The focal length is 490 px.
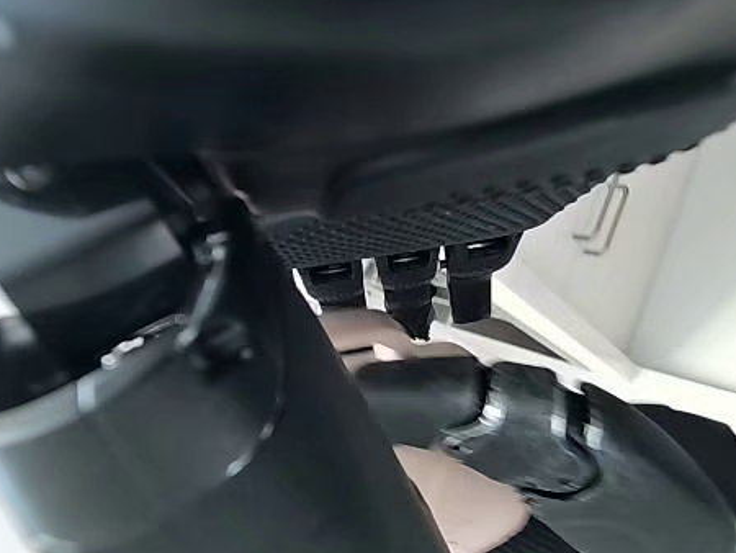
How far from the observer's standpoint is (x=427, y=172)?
7.0 cm

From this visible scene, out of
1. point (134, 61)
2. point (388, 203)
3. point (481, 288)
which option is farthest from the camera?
point (481, 288)

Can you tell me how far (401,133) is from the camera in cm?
6.5

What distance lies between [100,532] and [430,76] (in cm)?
6.9

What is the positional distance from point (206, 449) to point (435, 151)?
4.9 centimetres

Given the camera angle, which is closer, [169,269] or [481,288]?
[169,269]

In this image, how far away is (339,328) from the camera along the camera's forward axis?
0.520 feet

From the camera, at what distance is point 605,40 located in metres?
0.06

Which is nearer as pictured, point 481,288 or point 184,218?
point 184,218

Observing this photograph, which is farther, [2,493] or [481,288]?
[481,288]

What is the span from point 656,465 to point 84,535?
6.72 inches

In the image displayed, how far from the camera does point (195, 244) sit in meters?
0.06

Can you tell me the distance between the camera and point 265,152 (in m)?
0.06

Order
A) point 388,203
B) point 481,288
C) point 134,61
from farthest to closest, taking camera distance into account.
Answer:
point 481,288
point 388,203
point 134,61

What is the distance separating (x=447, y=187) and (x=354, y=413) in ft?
0.12

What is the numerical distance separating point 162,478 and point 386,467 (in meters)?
0.04

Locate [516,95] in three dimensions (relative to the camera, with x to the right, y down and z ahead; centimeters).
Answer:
(1.9, -2.2, 6.4)

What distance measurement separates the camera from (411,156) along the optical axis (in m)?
0.07

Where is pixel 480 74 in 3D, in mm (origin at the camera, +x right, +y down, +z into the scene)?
(13, -24, 62)

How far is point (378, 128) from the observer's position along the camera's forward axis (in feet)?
0.21

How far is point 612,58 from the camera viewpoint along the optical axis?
57 mm

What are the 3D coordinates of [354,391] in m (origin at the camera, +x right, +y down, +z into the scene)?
(-0.002, 0.018, 0.078)

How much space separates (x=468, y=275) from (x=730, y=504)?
136 millimetres
